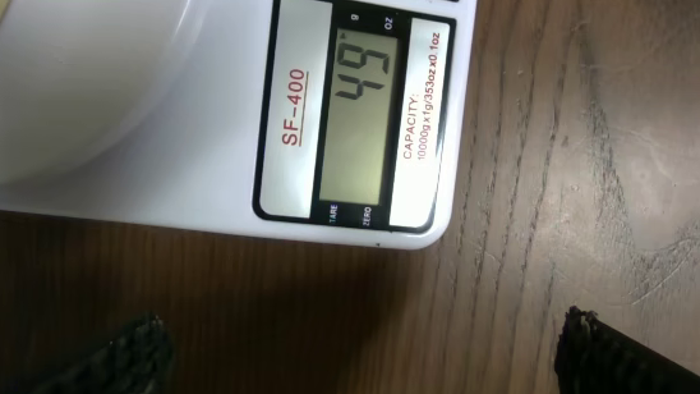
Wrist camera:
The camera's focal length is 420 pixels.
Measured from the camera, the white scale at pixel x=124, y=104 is 11.0 centimetres away.
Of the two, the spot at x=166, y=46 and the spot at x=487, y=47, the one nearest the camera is the spot at x=166, y=46.
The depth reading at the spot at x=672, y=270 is 15.0 centimetres.
